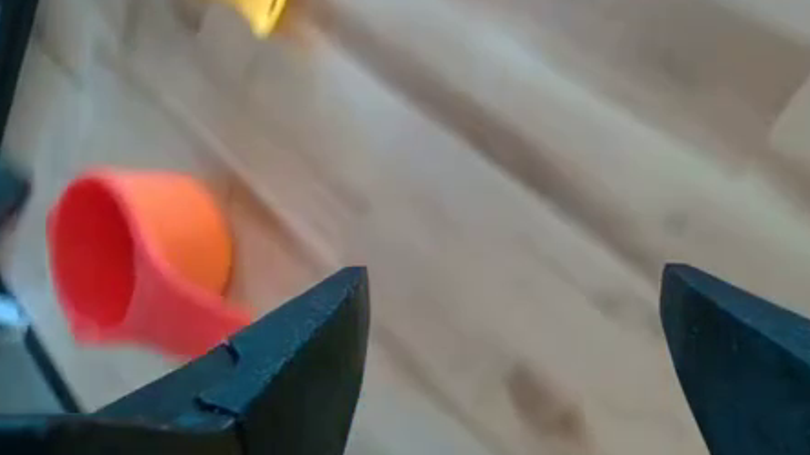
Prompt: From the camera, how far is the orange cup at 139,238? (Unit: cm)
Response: Around 25.9cm.

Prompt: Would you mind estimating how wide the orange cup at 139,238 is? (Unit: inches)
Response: Maybe 3.5in.

